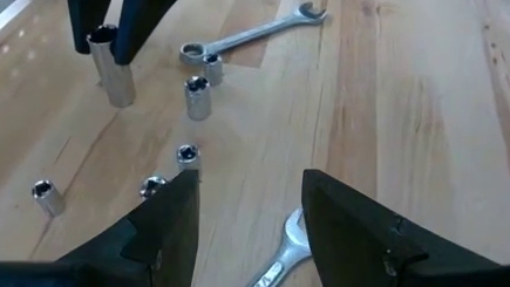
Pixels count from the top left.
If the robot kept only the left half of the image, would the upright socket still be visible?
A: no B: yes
B
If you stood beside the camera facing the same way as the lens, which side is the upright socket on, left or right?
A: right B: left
B
